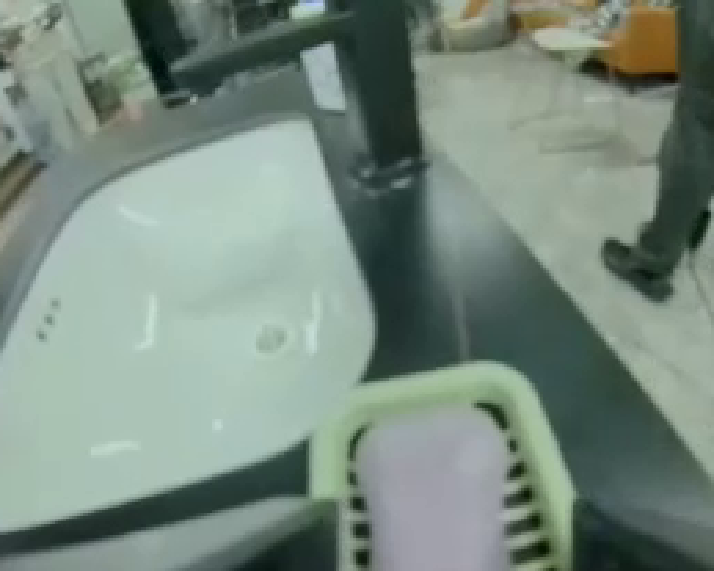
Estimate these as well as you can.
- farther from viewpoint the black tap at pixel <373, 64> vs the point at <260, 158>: point at <260, 158>
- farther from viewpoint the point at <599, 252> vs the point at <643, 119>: point at <643, 119>
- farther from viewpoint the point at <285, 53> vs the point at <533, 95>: point at <533, 95>
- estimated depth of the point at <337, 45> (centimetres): 25.5
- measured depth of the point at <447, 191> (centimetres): 27.9
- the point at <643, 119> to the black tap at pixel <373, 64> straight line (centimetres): 237.8
